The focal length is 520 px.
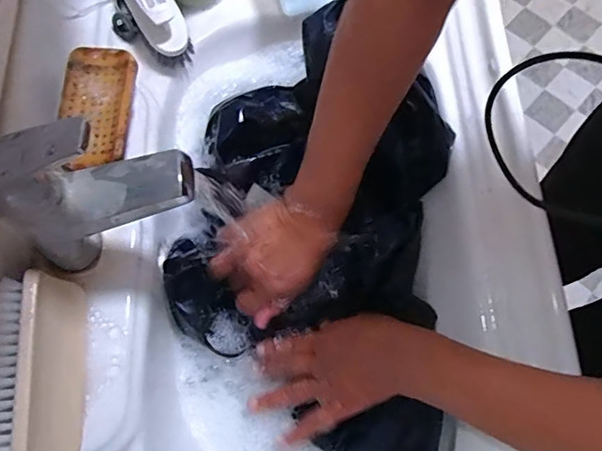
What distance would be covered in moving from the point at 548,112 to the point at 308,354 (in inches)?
51.21

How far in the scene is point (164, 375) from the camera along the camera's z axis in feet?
1.66

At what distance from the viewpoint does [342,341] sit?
0.46 m

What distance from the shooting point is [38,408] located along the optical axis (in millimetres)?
374

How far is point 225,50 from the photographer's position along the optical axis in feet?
1.93

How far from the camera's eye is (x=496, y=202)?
1.576 ft

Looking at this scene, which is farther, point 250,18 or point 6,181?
point 250,18

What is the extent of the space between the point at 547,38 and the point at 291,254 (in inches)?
58.57

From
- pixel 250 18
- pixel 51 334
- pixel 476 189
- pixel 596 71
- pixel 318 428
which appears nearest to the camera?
pixel 51 334

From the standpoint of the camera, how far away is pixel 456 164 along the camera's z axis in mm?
506

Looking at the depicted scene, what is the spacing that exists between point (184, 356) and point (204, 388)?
37 mm

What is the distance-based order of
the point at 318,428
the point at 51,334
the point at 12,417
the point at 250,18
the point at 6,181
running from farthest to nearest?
1. the point at 250,18
2. the point at 318,428
3. the point at 51,334
4. the point at 12,417
5. the point at 6,181

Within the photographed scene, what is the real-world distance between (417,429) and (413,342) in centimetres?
10.9

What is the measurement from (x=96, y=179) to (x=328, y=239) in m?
0.20

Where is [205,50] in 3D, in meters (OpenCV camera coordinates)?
(-0.105, -0.192, 0.580)

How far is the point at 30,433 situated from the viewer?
14.26 inches

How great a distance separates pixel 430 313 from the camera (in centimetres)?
51.2

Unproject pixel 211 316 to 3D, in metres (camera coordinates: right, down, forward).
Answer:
(-0.093, 0.095, 0.545)

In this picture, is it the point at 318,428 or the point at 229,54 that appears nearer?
the point at 318,428

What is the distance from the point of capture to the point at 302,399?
18.40 inches

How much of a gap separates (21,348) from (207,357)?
18.6 centimetres

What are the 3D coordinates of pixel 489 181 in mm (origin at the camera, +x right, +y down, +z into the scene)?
(181, -42, 490)

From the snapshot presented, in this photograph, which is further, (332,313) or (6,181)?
(332,313)
